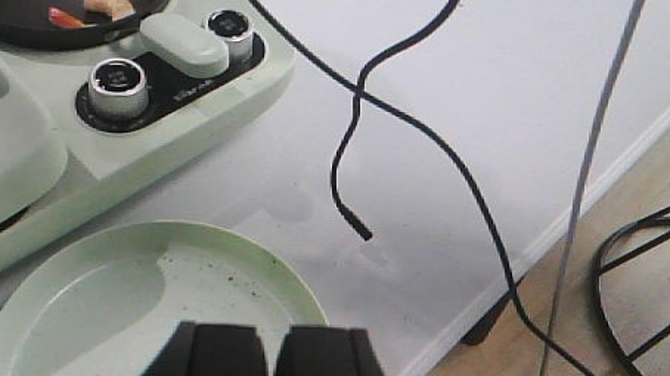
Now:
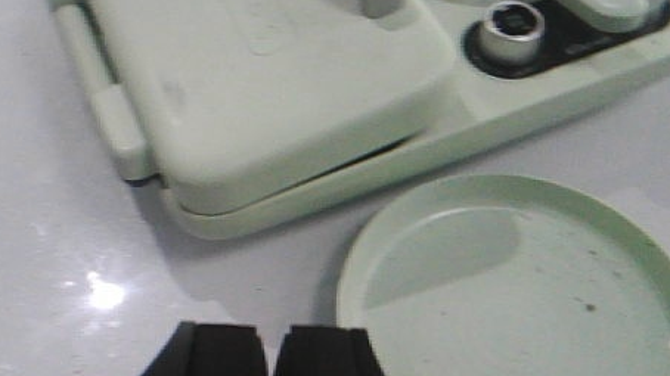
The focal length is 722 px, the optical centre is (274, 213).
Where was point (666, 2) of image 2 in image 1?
[255, 40]
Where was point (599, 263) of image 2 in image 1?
[239, 287]
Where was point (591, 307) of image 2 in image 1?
hidden
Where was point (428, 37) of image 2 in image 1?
[22, 108]
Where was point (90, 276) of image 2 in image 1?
out of view
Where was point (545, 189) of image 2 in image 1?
[180, 229]
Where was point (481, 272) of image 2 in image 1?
[134, 322]
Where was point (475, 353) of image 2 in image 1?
out of view
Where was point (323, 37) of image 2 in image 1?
out of view
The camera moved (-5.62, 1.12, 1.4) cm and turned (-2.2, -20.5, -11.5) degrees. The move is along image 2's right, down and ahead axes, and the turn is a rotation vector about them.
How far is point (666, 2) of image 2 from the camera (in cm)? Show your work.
Match in image 1: (255, 40)
Lens distortion: small
With the camera's turn undone = (255, 40) rotated by (2.2, 20.5, 11.5) degrees = (564, 25)
Parallax in x = 564 - 666 = -102 px
Pixels from centre = 564 - 274 = 290 px
Depth = (focal length * move right - pixels from centre * move ahead) / parallax = (722 * (-5.62) - 290 * 1.4) / (-102) = (-4057.64 - 406) / (-102) = -4463.64 / (-102) = 43.8 cm
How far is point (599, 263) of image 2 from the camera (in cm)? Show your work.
Match in image 1: (239, 287)
Lens distortion: small
With the camera's turn undone = (239, 287) rotated by (2.2, 20.5, 11.5) degrees = (490, 280)
Parallax in x = 490 - 599 = -109 px
Pixels from centre = 490 - 274 = 216 px
Depth = (focal length * move right - pixels from centre * move ahead) / parallax = (722 * (-5.62) - 216 * 1.4) / (-109) = (-4057.64 - 302.4) / (-109) = -4360.04 / (-109) = 40.0 cm
